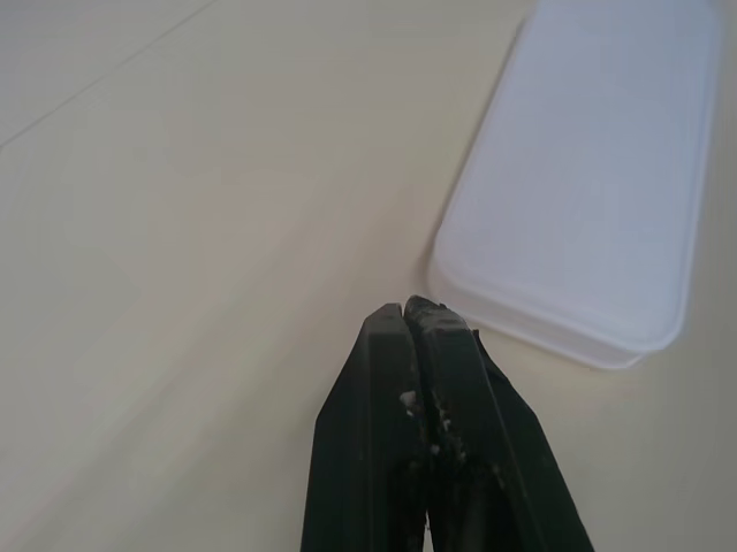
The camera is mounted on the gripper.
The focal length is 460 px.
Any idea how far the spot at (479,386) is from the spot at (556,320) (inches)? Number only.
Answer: 4.3
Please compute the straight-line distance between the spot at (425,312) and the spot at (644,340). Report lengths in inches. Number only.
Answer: 4.6
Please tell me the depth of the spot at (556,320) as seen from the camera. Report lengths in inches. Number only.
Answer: 6.3
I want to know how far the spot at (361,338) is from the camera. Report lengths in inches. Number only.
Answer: 3.0
